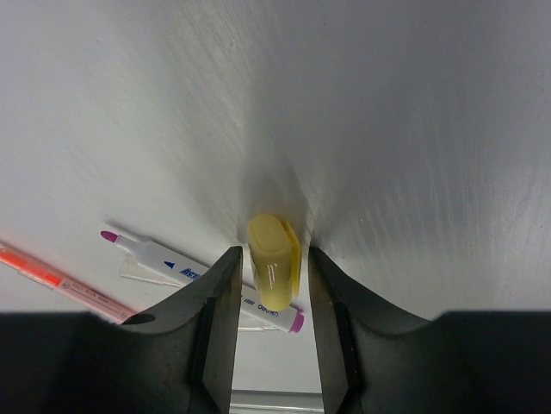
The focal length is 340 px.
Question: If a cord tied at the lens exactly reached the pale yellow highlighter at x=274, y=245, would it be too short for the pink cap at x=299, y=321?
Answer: yes

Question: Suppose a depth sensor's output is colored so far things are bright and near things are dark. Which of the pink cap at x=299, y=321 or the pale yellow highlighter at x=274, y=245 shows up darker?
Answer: the pale yellow highlighter

